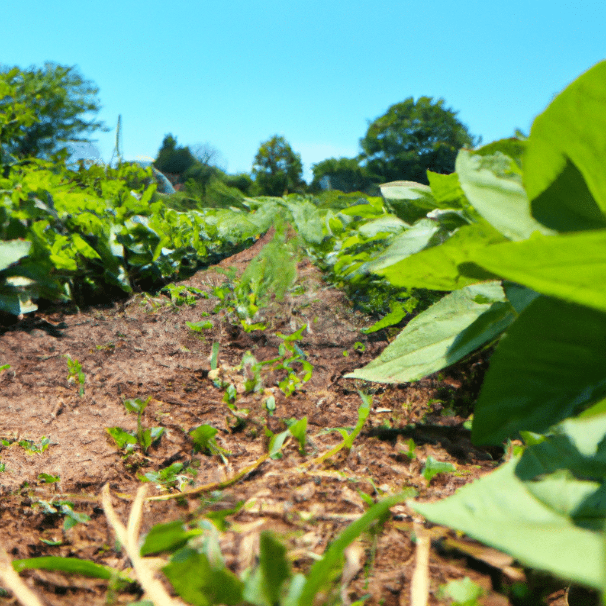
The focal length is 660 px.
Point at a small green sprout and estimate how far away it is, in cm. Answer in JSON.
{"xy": [141, 432], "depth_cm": 58.1}
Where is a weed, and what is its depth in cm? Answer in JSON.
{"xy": [61, 511], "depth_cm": 48.3}
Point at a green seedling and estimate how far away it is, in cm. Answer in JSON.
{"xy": [73, 568], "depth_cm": 36.8}
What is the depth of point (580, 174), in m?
0.416
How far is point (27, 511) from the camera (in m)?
0.480
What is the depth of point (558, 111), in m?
0.407
